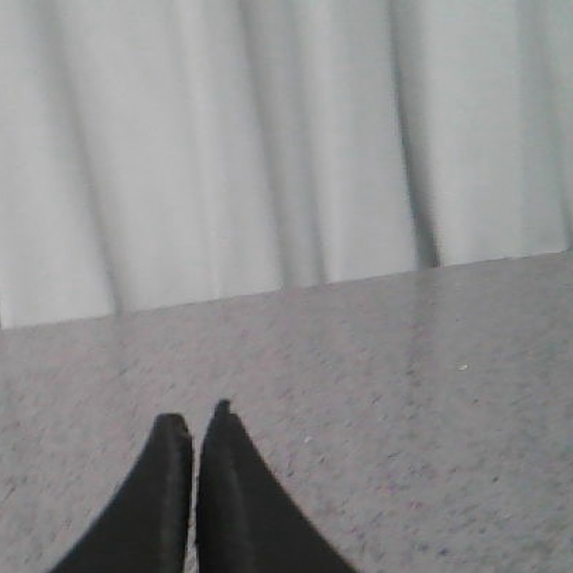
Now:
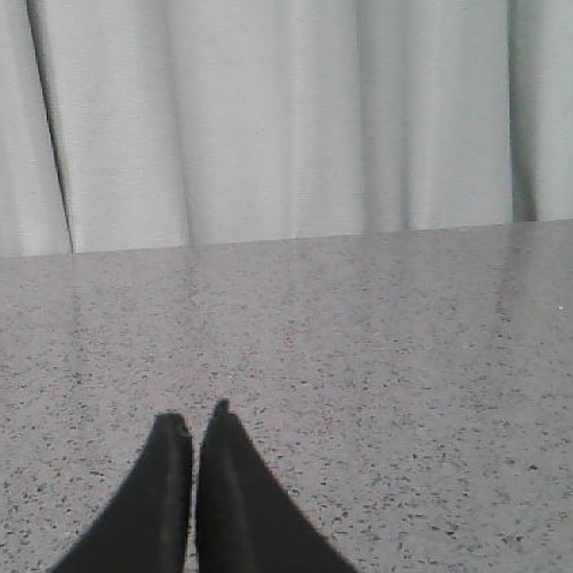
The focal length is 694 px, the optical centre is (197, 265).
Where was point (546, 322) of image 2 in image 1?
[447, 382]
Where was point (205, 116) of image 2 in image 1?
[122, 186]
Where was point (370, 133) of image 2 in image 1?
[281, 193]
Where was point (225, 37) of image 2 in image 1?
[136, 112]
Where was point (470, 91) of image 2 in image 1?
[369, 151]
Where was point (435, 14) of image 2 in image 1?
[331, 85]
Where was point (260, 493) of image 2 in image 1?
on the gripper
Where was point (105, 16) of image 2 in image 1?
[16, 100]
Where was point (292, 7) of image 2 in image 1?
[198, 85]
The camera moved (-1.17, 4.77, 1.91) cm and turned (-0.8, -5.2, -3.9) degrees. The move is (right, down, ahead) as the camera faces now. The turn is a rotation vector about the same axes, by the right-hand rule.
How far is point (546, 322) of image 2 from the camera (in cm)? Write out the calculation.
In image 1: (447, 382)
Lens distortion: small
Without the rotation = (447, 382) rotated by (0.8, 5.2, 3.9) degrees = (511, 396)
Disparity in y = 396 - 322 = 74 px
Pixels from centre = 396 - 265 = 131 px
Depth = (focal length * move down - pixels from centre * move ahead) / disparity = (694 * 4.77 - 131 * 1.91) / 74 = (3310.38 - 250.21) / 74 = 3060.17 / 74 = 41.4 cm
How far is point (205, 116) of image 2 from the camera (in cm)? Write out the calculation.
In image 1: (122, 186)
Lens distortion: small
Without the rotation = (122, 186) rotated by (0.8, 5.2, 3.9) degrees = (191, 174)
Disparity in y = 174 - 116 = 58 px
Pixels from centre = 174 - 265 = -91 px
Depth = (focal length * move down - pixels from centre * move ahead) / disparity = (694 * 4.77 - (-91) * 1.91) / 58 = (3310.38 - (-173.81)) / 58 = 3484.19 / 58 = 60.1 cm
